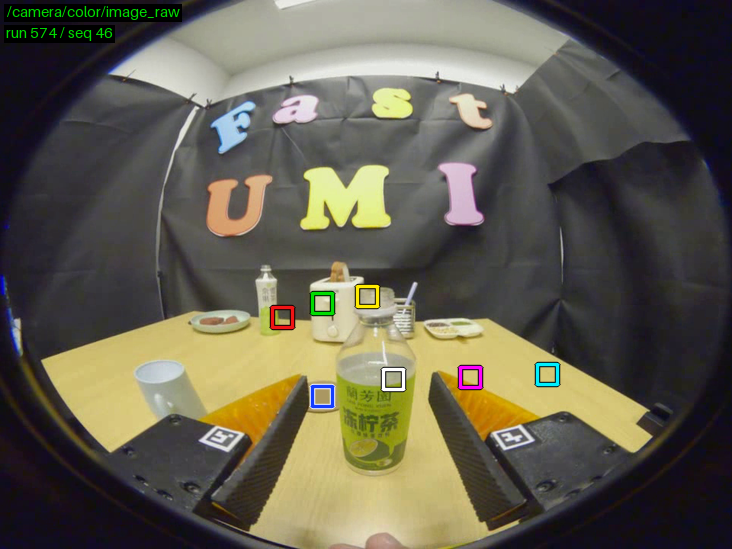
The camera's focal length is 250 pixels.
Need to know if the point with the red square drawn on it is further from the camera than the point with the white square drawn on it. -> yes
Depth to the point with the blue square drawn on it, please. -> 0.323m
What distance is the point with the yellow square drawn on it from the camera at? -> 0.179m
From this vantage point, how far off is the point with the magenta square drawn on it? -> 0.372m
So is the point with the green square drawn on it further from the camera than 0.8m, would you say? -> no
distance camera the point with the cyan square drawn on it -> 0.323m
